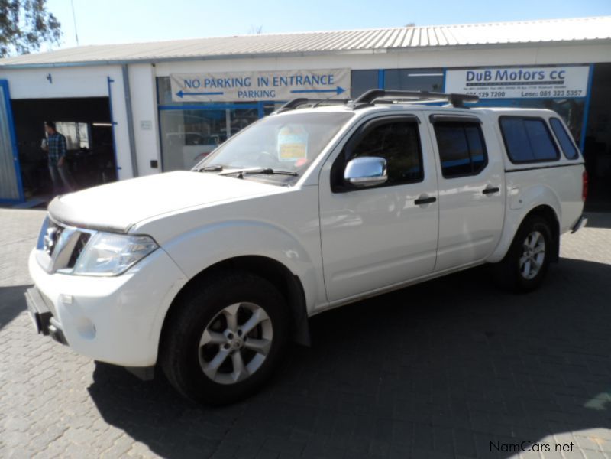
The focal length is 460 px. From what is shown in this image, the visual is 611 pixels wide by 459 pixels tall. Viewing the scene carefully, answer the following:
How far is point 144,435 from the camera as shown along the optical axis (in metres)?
2.66

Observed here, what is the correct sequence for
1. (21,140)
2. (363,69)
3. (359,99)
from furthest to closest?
(21,140), (363,69), (359,99)

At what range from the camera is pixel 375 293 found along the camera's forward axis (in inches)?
143

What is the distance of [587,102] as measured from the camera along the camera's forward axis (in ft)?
31.9

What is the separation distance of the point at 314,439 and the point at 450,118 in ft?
9.49

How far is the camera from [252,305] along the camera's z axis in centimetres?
289

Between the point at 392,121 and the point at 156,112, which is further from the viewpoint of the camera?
the point at 156,112

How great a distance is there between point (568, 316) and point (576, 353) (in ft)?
2.67

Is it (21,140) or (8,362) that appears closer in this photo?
(8,362)

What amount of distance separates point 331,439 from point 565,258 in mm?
5200

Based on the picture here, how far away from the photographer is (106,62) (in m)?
11.1

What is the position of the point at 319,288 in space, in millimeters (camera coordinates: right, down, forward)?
(100, 418, 3219)

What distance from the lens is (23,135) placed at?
1484 centimetres

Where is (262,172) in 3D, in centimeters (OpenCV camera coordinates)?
(-31, -41, 332)

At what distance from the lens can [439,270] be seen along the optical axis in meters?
4.02

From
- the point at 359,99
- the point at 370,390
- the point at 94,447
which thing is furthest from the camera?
the point at 359,99

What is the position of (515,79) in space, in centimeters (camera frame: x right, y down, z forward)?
(448, -320, 974)

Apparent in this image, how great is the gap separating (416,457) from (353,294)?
50.1 inches

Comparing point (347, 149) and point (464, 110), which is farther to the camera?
point (464, 110)

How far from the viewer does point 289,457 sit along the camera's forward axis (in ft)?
8.11

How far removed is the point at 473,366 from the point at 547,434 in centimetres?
79

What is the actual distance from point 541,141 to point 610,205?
7.81 meters

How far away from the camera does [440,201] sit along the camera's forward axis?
3805 mm
